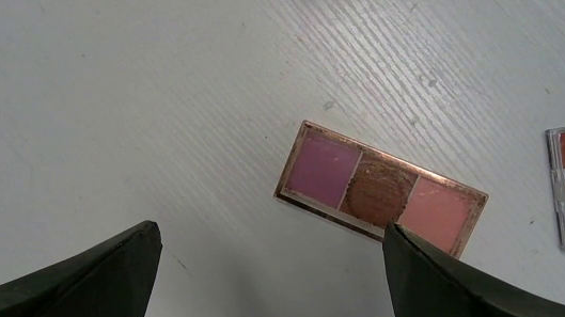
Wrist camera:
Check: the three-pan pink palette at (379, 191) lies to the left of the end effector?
no
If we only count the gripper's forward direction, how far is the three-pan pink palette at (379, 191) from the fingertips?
Moving straight along its axis, the tool tip reaches the level of the three-pan pink palette at (379, 191) after 61 millimeters.
